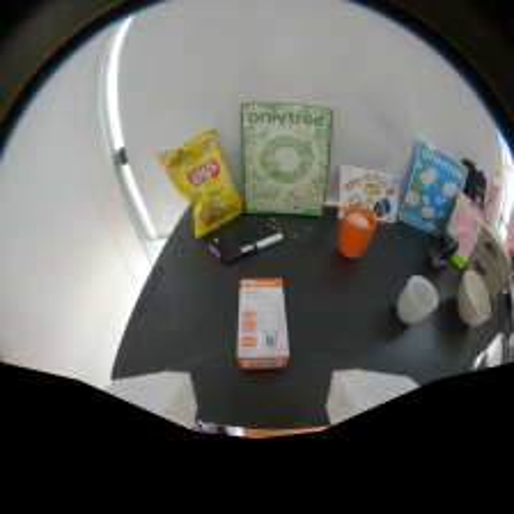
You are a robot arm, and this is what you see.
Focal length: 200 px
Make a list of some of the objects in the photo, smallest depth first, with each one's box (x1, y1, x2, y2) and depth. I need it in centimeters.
1. light bulb box: [236, 278, 289, 369]; 22.4 cm
2. white cup: [397, 275, 438, 324]; 27.9 cm
3. orange cup: [337, 207, 376, 259]; 36.9 cm
4. green onlytree box: [241, 103, 333, 216]; 40.5 cm
5. yellow chip bag: [158, 131, 243, 239]; 40.6 cm
6. marker pen set: [209, 218, 282, 264]; 43.8 cm

